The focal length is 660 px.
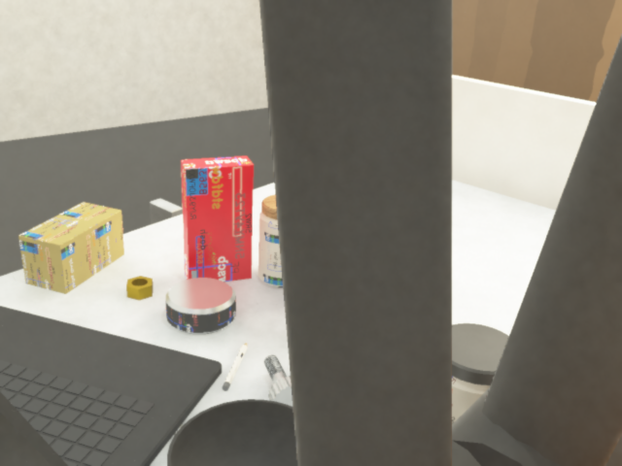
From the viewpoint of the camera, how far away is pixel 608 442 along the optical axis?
377 mm

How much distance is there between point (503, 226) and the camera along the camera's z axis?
1.134 m

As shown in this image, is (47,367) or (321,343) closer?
(321,343)

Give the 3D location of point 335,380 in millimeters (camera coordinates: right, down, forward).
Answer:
(10, 59, 266)

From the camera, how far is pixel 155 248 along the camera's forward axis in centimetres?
99.2

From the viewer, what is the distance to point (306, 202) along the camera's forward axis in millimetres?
247

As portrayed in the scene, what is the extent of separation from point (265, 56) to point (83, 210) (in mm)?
740

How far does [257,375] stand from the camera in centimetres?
72.5

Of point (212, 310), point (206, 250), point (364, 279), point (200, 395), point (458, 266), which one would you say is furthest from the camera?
point (458, 266)

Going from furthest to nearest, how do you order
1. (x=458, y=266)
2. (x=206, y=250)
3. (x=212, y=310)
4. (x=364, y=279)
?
(x=458, y=266), (x=206, y=250), (x=212, y=310), (x=364, y=279)

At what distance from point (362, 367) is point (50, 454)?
0.287m

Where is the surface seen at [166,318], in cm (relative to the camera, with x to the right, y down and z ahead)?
(-17.6, 10.5, 81.0)

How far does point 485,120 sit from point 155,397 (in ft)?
2.794

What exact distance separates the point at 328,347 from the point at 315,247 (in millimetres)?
42

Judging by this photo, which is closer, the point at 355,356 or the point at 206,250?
the point at 355,356

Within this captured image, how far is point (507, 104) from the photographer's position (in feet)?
3.988

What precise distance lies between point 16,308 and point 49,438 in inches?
10.62

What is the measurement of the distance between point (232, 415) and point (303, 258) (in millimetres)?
391

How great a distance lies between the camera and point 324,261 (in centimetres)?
25.2

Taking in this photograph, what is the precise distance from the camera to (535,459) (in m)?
0.378

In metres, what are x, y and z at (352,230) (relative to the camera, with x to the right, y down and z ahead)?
(0.015, -0.001, 0.243)

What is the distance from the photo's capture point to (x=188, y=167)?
828 mm

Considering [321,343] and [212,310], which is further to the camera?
[212,310]
